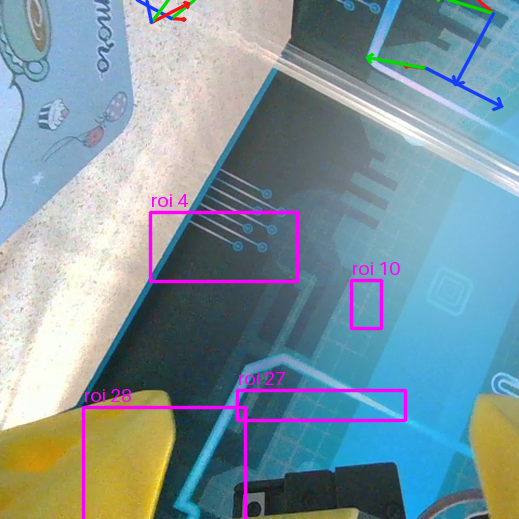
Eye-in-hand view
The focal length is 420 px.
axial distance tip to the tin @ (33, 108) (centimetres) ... 10.3
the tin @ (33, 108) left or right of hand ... left
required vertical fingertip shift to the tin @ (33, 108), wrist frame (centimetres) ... up by 5.1
